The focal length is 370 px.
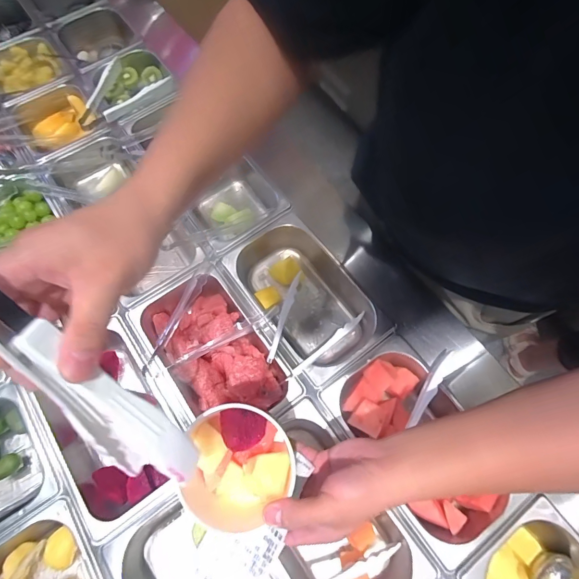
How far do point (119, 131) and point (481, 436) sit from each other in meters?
0.743

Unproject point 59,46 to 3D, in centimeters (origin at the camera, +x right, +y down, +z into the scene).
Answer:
(-50.3, -53.1, 79.1)

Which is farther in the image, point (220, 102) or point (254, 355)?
point (254, 355)

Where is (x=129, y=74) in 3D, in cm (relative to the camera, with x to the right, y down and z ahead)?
(-33.8, -45.2, 76.5)

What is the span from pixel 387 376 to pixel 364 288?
139 millimetres

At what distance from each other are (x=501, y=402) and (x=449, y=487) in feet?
0.295

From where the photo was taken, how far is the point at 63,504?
1.436 feet

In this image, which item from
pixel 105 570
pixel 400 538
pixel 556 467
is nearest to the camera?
pixel 556 467

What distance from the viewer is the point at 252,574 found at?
0.348m

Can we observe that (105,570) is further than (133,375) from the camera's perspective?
No

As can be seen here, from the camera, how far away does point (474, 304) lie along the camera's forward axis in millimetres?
566

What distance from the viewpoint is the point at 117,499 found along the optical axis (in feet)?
1.552

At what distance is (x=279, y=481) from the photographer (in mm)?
338

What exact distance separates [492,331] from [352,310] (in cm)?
21.8

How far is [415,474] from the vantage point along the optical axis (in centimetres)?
32.6

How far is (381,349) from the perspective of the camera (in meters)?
0.542

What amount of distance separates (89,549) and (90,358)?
1.174ft

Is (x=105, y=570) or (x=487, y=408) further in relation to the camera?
(x=105, y=570)

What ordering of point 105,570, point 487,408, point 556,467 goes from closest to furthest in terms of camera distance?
point 556,467
point 487,408
point 105,570

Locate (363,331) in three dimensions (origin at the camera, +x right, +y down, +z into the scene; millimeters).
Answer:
(118, 67, 593)

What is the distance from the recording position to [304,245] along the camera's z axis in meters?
0.642

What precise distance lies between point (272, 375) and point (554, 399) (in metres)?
0.356

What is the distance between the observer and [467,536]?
0.456 m
